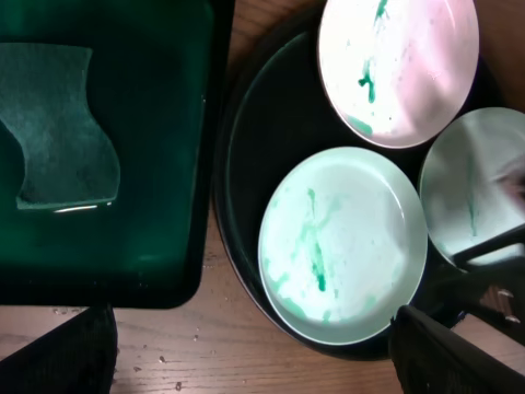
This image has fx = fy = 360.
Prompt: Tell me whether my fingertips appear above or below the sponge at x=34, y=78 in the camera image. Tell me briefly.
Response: In the camera image, the fingertips are below the sponge at x=34, y=78.

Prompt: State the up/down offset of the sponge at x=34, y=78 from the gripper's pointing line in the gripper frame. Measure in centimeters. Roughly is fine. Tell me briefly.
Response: Go 4 cm up.

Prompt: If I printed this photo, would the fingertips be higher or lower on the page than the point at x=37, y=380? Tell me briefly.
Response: In the photo, the fingertips appear higher than the point at x=37, y=380.

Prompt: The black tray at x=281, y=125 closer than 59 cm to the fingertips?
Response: Yes

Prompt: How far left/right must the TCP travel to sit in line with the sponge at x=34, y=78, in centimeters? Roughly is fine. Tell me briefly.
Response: For the sponge at x=34, y=78: 16 cm left.

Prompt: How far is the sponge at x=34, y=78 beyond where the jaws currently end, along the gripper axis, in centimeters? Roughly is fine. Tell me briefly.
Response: Around 20 cm to go.

